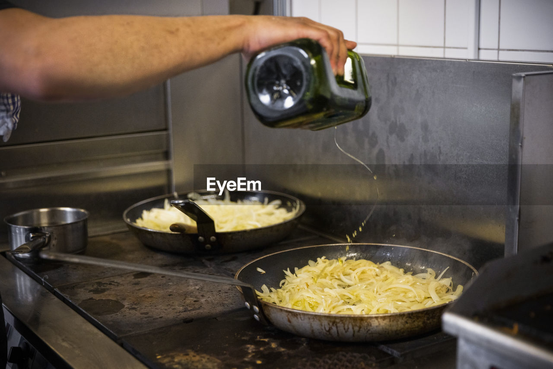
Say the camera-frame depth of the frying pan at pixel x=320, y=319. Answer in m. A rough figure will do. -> 1.2
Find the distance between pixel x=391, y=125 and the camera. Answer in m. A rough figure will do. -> 1.5
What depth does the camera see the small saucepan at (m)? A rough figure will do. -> 1.6
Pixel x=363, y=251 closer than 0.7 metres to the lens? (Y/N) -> N
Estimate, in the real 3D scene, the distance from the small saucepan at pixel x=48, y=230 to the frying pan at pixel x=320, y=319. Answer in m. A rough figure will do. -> 0.6
